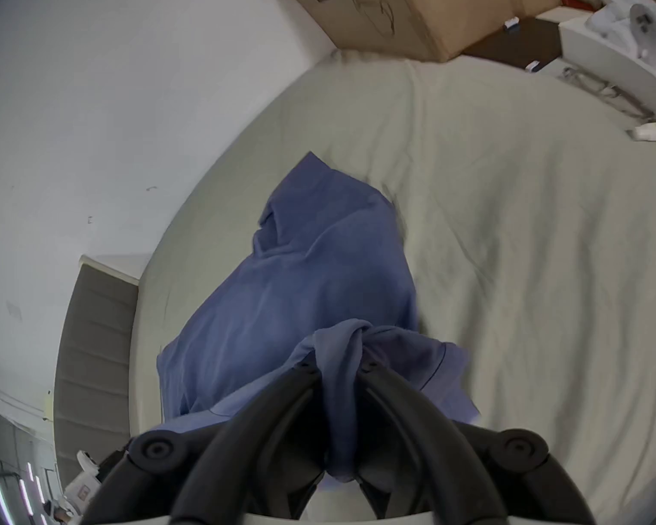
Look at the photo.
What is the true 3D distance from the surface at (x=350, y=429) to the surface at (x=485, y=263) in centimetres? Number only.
17.2
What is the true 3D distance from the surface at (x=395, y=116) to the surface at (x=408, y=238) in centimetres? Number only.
21.4
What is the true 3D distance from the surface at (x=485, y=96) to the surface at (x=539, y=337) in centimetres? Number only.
30.4
